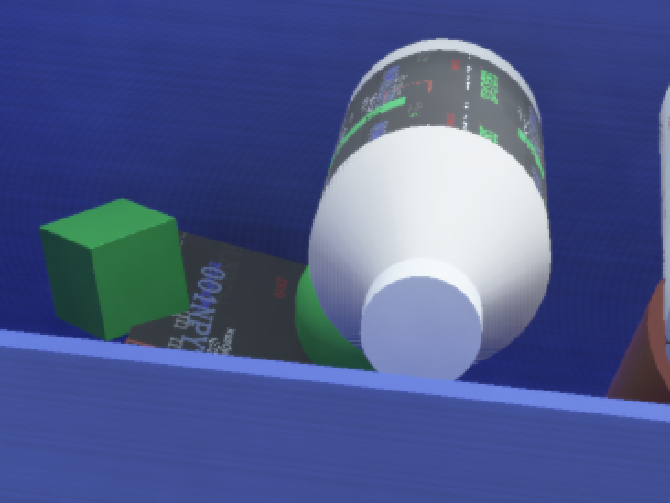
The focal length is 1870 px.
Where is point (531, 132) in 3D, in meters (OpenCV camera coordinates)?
(0.059, -0.036, 0.567)

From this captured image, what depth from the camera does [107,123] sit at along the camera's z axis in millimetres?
688

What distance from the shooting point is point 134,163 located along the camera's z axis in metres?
0.70

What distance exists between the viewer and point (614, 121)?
0.66 m

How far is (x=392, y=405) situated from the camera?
16.34 inches

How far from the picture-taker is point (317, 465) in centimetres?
42.9

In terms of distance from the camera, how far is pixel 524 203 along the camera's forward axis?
50.0cm

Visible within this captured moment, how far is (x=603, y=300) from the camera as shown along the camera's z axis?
0.71m

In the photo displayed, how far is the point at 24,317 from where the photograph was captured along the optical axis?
2.454 feet

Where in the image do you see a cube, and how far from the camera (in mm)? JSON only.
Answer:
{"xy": [114, 267], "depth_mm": 628}

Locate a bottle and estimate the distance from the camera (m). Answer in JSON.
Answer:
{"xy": [434, 213], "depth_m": 0.484}
